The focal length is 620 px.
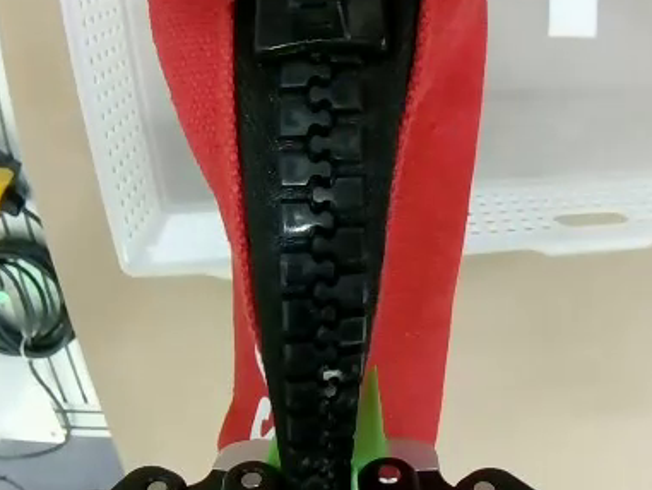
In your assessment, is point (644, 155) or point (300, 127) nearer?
point (300, 127)

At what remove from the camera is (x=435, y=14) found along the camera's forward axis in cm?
9.7

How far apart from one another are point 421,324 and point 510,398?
43.6cm

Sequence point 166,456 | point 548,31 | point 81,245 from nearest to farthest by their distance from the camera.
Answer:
point 548,31 < point 81,245 < point 166,456

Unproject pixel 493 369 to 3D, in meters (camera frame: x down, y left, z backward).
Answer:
(0.110, -0.147, -0.527)

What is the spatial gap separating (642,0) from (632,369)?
0.333 metres

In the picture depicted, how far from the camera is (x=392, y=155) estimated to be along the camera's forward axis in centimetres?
9.0

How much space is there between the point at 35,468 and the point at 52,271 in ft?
5.376

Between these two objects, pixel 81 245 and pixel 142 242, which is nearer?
pixel 142 242

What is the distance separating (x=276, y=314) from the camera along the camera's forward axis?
0.310 ft

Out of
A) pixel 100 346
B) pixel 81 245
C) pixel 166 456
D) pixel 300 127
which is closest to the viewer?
pixel 300 127

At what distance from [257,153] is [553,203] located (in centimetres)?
37.0

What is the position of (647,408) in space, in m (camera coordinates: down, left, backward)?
(0.166, -0.323, -0.553)

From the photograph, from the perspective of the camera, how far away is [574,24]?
0.384m

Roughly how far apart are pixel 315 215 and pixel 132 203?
13.52 inches

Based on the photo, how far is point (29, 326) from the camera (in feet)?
2.166

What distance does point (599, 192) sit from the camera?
1.385ft

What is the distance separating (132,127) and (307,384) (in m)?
0.350

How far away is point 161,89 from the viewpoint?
414 millimetres

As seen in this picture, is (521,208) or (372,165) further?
(521,208)

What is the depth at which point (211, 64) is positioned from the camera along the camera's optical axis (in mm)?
90

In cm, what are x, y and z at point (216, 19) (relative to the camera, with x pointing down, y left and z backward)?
(-3.4, 1.7, -8.9)

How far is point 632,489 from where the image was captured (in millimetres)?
614
